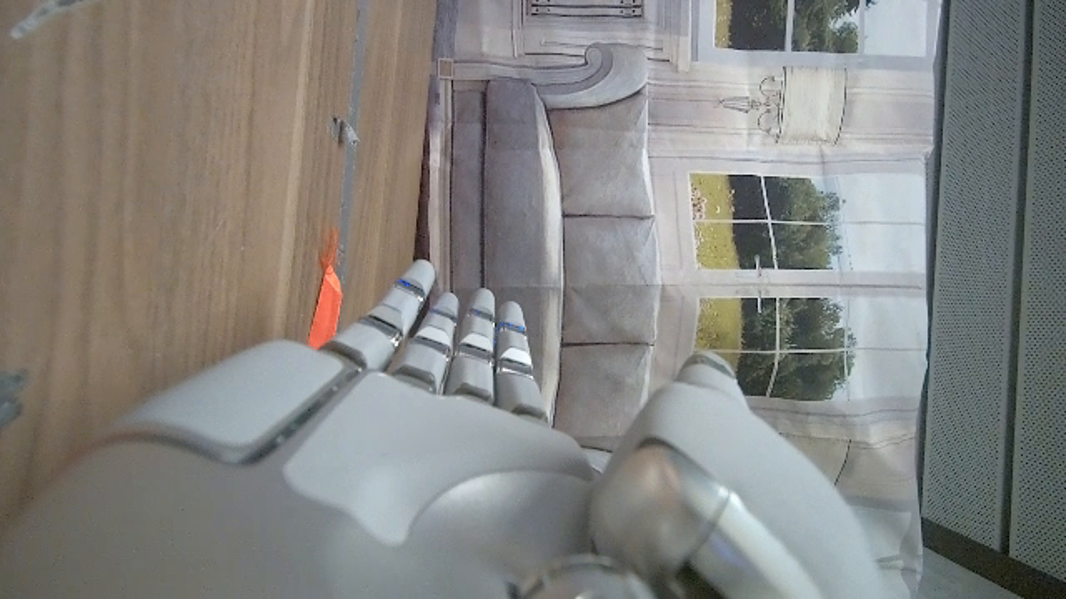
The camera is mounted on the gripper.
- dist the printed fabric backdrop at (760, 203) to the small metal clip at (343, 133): 60.3 centimetres
